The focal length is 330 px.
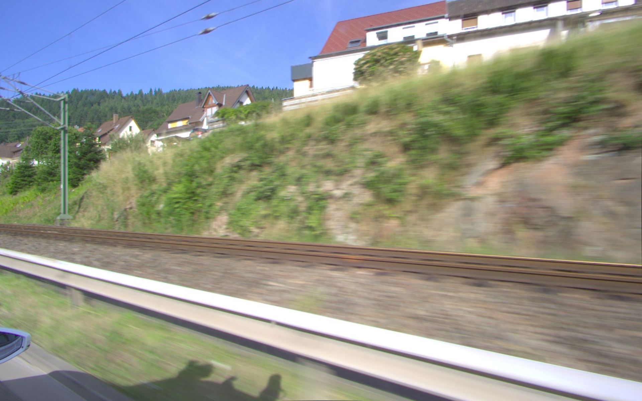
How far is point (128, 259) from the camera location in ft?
21.1

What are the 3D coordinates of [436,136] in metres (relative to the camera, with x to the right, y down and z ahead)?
(3.20, -1.87, 9.15)

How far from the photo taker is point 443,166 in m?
8.77

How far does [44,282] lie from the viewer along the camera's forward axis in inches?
219

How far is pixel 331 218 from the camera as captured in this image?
1014 cm

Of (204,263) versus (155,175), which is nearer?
(204,263)

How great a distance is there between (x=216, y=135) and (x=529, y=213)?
42.5ft

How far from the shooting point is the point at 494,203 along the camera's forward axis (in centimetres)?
786

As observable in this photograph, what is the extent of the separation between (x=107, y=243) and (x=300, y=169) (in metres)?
5.95

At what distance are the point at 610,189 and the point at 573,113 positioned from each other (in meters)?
1.74

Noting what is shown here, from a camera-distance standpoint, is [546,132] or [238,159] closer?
[546,132]

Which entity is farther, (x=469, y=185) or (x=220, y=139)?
(x=220, y=139)

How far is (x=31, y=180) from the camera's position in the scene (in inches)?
1588

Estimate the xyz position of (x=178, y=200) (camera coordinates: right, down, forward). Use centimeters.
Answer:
(-597, -26, 1375)

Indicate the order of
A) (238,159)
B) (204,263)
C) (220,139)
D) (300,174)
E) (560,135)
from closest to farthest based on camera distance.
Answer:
(204,263), (560,135), (300,174), (238,159), (220,139)

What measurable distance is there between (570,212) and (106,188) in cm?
2126

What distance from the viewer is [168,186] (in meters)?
14.9

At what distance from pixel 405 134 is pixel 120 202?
14523 mm

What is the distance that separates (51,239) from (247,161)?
6.39m

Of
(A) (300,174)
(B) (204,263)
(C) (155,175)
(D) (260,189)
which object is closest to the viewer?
(B) (204,263)

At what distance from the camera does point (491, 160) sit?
316 inches

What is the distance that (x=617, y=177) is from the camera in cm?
677

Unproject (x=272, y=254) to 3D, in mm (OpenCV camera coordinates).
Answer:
(-899, 850, 6049)
